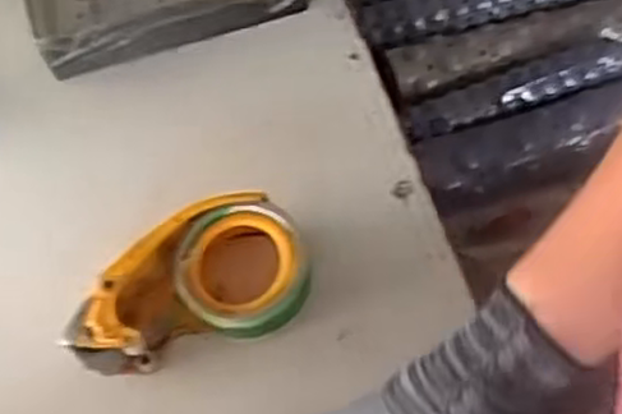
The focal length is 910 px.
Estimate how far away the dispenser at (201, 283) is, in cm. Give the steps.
Endpoints: (64, 333), (309, 259)
True size: about 17.0 cm
Size in pixels = sqrt((309 - 64)^2 + (333 - 259)^2) = 256 px
Depth = focal length * true size / size in pixels = 910 * 17.0 / 256 = 60.4 cm
